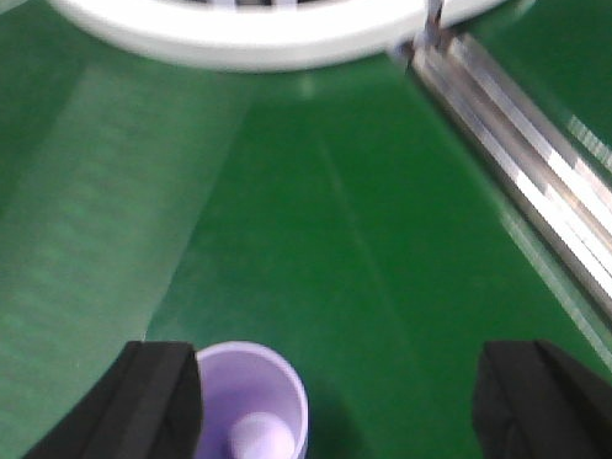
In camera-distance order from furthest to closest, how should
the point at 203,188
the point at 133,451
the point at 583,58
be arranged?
1. the point at 583,58
2. the point at 203,188
3. the point at 133,451

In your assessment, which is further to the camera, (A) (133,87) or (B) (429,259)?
(A) (133,87)

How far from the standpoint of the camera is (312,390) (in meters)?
0.415

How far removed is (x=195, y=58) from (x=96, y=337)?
0.265m

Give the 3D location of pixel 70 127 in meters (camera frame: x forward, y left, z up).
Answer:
(0.545, 0.205, 0.090)

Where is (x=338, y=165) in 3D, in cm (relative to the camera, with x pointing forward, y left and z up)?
(51.2, -2.7, 5.4)

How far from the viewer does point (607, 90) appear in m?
0.539

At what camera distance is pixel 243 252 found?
1.560 feet

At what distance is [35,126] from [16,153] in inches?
1.20

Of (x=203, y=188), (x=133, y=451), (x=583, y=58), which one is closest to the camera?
(x=133, y=451)

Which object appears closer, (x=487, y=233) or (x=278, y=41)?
(x=487, y=233)

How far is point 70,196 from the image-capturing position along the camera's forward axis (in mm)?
509

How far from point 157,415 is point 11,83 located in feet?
1.866

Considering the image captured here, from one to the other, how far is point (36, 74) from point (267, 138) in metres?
0.231

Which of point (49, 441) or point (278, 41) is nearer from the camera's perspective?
point (49, 441)

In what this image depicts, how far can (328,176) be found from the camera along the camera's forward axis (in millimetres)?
507

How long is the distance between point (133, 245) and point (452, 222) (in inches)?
9.88

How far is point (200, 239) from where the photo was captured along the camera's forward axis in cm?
48.4

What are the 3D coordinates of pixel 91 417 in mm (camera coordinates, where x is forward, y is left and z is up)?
(94, 32, -28)

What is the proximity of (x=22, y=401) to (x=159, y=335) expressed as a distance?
0.097 meters

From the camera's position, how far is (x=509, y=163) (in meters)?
0.506

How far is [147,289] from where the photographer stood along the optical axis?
463mm

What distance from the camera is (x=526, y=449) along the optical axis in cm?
11.6
